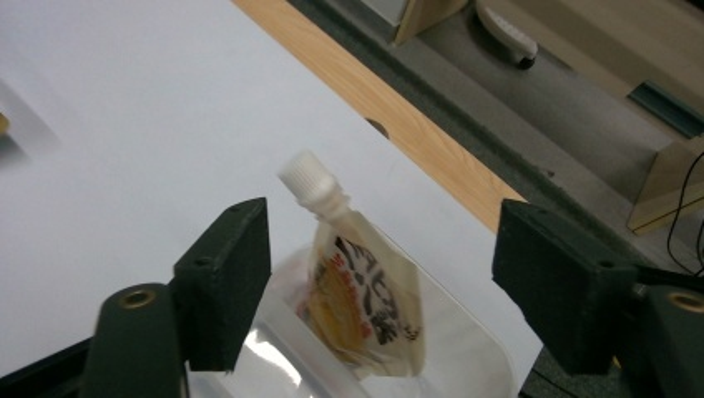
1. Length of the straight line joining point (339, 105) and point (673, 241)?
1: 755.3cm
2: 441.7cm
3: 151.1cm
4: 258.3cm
3
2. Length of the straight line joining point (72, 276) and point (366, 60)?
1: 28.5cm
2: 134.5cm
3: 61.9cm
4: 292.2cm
2
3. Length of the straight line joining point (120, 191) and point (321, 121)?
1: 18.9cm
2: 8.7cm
1
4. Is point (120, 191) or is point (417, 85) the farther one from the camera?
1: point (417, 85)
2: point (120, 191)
1
